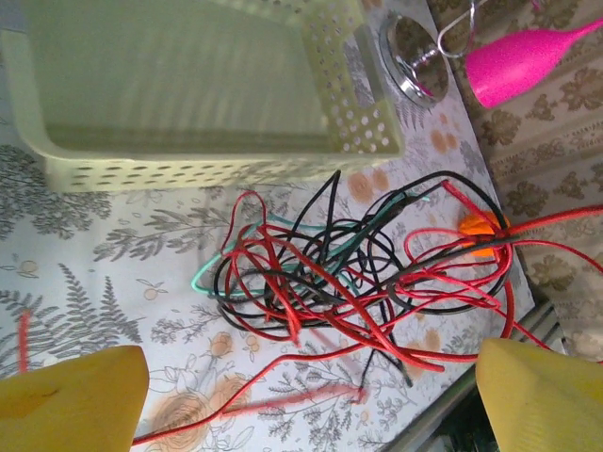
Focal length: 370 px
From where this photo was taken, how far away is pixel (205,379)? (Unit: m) about 0.265 meters
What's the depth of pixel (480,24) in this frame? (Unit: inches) about 26.4 inches
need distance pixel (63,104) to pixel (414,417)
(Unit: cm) about 42.2 centimeters
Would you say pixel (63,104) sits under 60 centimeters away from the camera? yes
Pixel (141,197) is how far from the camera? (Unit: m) about 0.271 meters
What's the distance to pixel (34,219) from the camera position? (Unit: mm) about 227 millimeters
